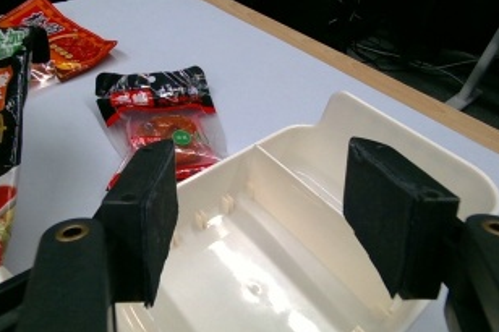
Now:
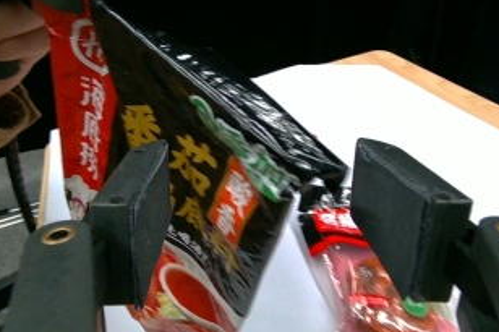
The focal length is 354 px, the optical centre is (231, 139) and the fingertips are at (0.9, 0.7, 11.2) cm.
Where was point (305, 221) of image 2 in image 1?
[103, 103]
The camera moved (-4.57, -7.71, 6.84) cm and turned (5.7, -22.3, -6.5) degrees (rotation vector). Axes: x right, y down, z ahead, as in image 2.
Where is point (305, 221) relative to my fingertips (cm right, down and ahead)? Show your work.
In image 1: (103, 103)
Lens distortion: small
Corrected for the turn = (103, 103) rotated by (-5.7, 22.3, 6.5) degrees = (249, 134)
Shift in y = 134 - 221 = -87 px
Pixels from centre = 134 - 139 = -5 px
Depth = (focal length * move down - pixels from centre * move ahead) / shift = (354 * (-7.71) - (-5) * 6.84) / (-87) = (-2729.34 - (-34.2)) / (-87) = -2695.14 / (-87) = 31.0 cm
Right of the camera = (x - centre x) * depth / focal length = (305 - 231) * 31.0 / 354 = 6.5 cm
Down from the camera = (y - centre y) * depth / focal length = (221 - 139) * 31.0 / 354 = 7.2 cm
From the fingertips = (right, down, depth) - fingertips = (6.5, 7.2, 31.0) - (0.9, 0.7, 11.2) = (5.6, 6.5, 19.8) cm
Between the fingers? no
